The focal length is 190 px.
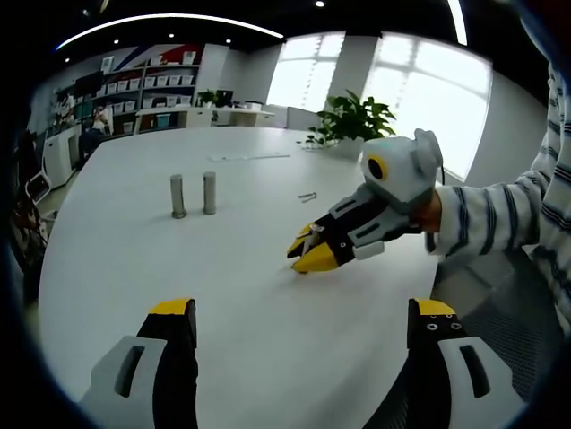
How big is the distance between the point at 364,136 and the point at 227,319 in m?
0.903

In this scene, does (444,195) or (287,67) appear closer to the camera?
(444,195)

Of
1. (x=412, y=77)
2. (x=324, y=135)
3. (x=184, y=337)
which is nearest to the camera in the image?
(x=184, y=337)

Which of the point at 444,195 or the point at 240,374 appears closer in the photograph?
the point at 240,374

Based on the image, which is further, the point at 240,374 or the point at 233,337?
the point at 233,337

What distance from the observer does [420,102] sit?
5.521 feet

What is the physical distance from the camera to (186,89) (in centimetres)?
358.5

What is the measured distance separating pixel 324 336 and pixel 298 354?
3.5cm

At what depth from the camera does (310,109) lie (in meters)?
3.102

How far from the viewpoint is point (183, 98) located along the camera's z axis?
11.844 ft

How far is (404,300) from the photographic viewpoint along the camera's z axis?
21.0cm

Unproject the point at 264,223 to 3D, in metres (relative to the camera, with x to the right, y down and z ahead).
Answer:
(-0.033, 0.014, 0.303)

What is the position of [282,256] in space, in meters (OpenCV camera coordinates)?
(-0.004, 0.055, 0.248)

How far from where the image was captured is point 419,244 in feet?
1.136

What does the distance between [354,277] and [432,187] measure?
15.4cm

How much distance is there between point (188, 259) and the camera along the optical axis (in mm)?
206

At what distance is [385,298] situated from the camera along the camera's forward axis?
211mm

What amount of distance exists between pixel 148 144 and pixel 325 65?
3.381 m

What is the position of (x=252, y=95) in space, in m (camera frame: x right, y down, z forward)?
(-0.918, -3.108, 4.245)

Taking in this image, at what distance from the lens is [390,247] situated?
314mm

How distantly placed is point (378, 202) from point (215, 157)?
47.4 centimetres

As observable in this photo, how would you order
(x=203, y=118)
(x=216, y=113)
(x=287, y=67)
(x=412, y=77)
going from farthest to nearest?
(x=216, y=113) → (x=287, y=67) → (x=203, y=118) → (x=412, y=77)

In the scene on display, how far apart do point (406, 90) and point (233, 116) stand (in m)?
3.283
